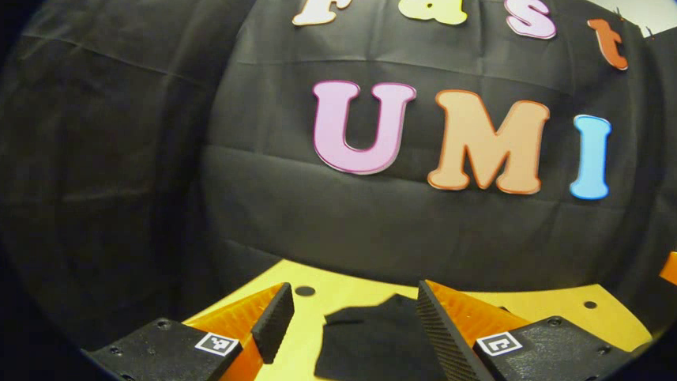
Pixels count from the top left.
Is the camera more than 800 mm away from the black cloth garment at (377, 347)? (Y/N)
N
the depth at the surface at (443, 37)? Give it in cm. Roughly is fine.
Estimated at 57 cm.
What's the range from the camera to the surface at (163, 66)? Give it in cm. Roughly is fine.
54 cm.
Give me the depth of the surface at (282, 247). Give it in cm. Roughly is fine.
Close to 82 cm.
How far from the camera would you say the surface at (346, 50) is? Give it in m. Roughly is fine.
0.68 m or so.
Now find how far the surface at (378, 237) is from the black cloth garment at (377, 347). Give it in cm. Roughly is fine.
~36 cm
